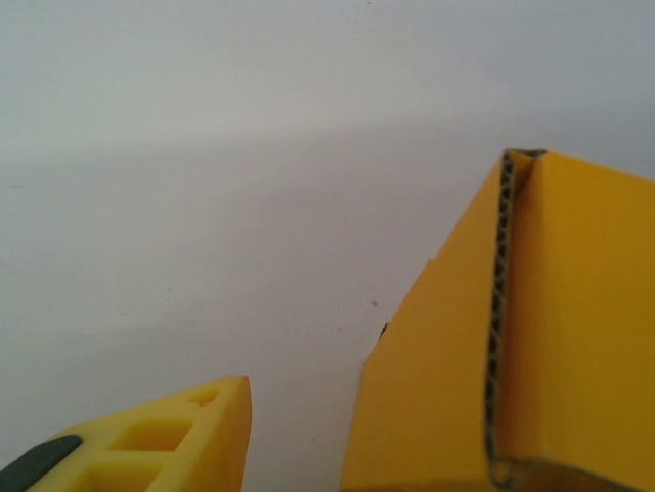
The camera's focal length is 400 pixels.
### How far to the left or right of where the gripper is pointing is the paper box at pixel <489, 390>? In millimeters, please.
19 mm to the right.

